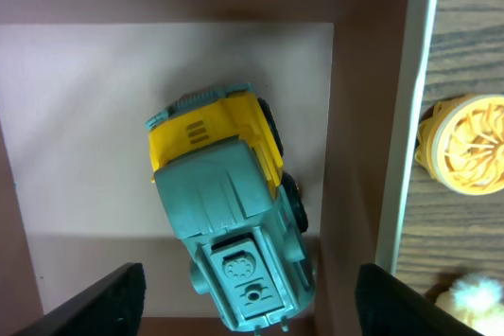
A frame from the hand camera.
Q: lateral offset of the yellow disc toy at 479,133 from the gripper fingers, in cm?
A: 11.8 centimeters right.
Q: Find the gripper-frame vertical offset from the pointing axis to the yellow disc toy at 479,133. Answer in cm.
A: You'd move 2.4 centimeters up.
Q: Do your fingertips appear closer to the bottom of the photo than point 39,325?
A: No.
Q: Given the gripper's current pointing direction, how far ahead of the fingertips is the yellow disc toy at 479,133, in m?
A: 0.076 meters from the fingertips.
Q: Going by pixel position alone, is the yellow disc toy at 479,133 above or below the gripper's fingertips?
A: The yellow disc toy at 479,133 appears above the gripper's fingertips in the image.
